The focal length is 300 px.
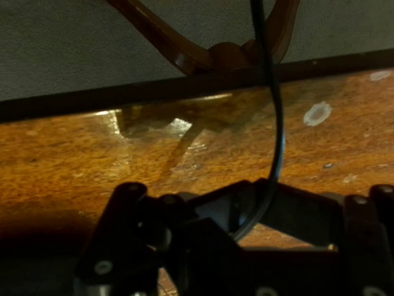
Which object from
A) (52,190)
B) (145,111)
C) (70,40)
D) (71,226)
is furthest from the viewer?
(70,40)

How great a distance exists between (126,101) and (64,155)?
1.72 inches

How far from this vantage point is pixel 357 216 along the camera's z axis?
0.10 meters

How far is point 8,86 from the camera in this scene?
0.87 metres

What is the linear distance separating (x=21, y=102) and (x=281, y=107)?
5.02 inches

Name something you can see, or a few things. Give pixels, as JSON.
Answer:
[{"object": "black cord", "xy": [279, 122]}]

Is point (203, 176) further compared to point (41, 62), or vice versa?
point (41, 62)

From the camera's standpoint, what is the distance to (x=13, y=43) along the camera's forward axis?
2.619 feet

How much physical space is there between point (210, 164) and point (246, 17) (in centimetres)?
80.9

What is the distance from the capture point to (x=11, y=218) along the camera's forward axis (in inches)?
6.91

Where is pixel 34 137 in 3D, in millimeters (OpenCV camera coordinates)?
(-77, -5, 141)

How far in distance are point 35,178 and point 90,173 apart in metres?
0.03

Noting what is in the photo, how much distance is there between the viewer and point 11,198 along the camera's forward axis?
0.17 meters

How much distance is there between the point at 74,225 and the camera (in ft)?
0.63

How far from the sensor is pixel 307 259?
0.295ft

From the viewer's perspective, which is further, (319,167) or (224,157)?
(319,167)

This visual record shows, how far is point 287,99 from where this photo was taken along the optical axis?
15.4cm

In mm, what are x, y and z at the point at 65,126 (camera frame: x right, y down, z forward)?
(-62, -10, 140)
